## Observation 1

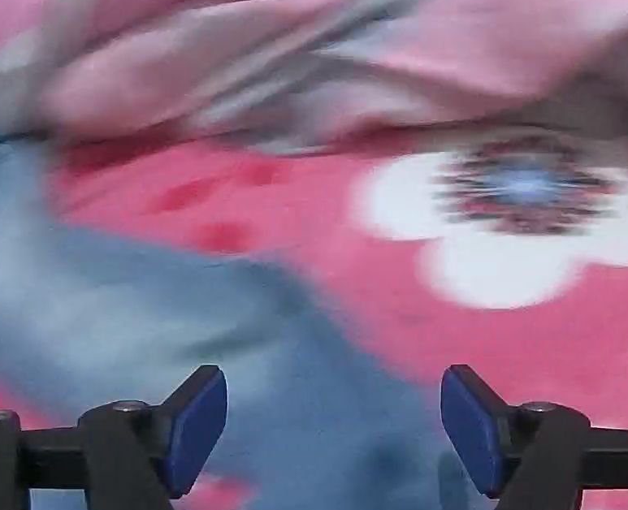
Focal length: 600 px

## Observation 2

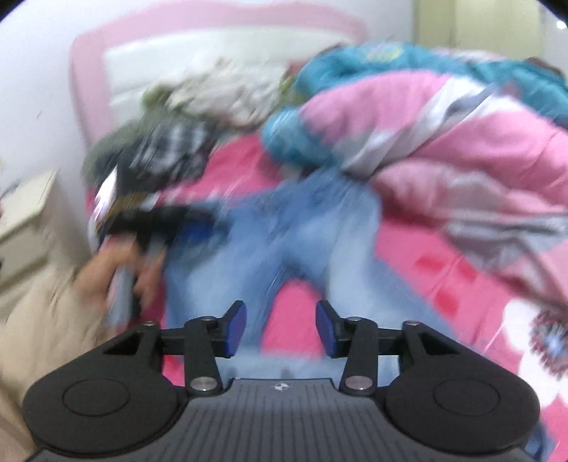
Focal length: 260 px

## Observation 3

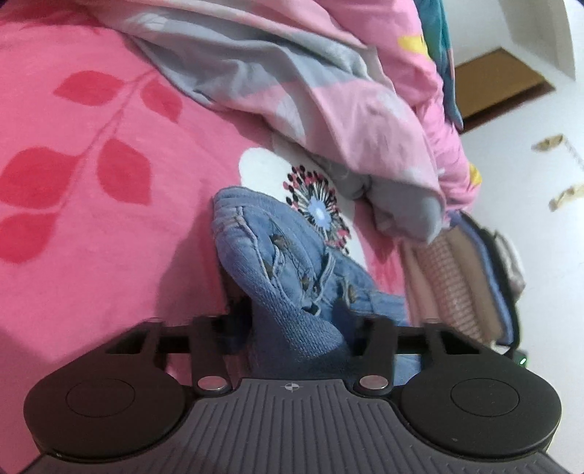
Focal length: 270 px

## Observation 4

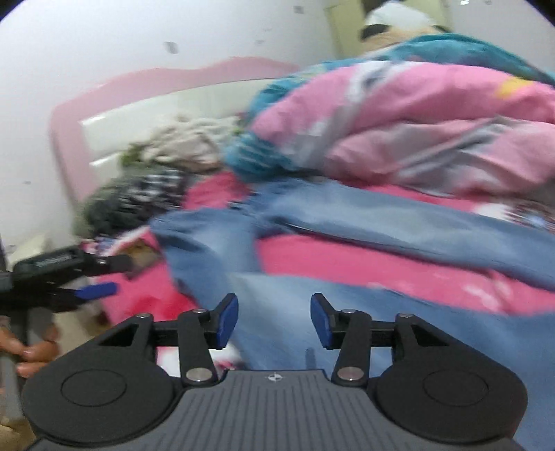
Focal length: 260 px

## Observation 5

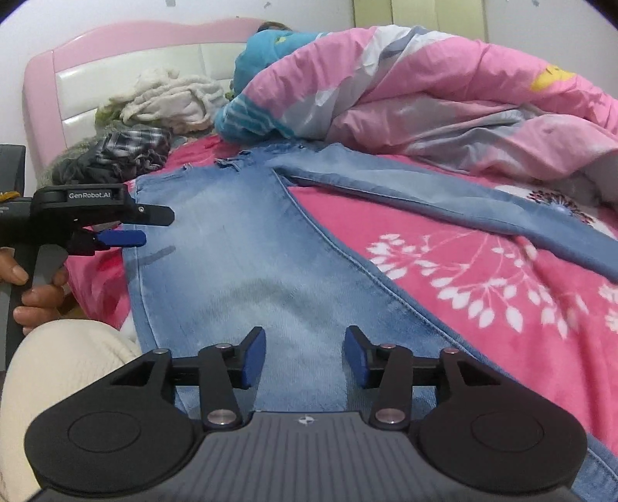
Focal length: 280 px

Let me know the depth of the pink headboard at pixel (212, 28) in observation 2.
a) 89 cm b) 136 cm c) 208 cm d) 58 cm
d)
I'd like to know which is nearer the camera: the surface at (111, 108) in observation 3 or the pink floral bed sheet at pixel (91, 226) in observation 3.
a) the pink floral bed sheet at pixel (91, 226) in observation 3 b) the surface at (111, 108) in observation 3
a)
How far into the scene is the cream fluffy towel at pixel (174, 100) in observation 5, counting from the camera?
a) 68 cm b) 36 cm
a)
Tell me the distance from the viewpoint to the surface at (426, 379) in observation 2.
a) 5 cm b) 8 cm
a)
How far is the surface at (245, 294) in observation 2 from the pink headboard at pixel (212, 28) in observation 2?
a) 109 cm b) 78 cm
b)
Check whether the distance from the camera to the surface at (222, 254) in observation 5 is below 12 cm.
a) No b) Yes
a)
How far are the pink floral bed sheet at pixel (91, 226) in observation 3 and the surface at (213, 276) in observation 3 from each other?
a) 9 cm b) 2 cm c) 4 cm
a)
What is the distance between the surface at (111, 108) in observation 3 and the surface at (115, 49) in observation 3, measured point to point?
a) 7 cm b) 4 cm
a)
